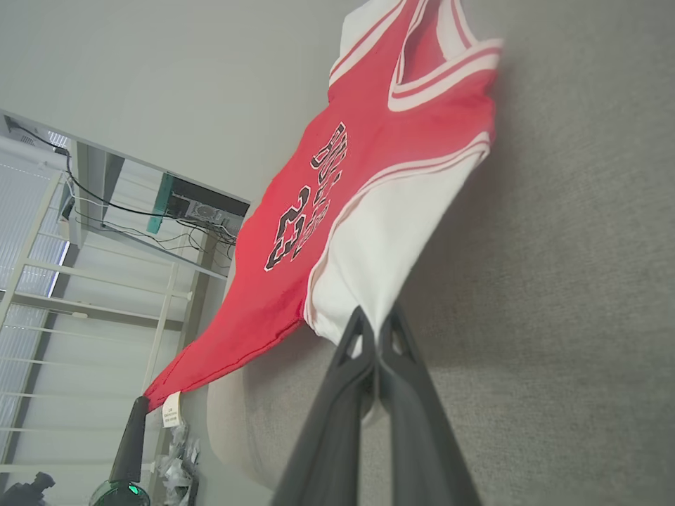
Which has the larger distance to the camera, the spot at pixel column 259, row 133 or the spot at pixel column 666, row 34?
spot at pixel column 259, row 133
How much extra depth does the spot at pixel column 22, row 445 have over the spot at pixel column 581, row 204? Use cm.
155.3
How far away from the viewer does the spot at pixel column 592, row 255 sit? Use cm.
12.4
depth of the spot at pixel column 193, row 153
Use cm.
102.4
What's the camera depth reading for the spot at pixel column 598, row 127? Use cm.
13.5
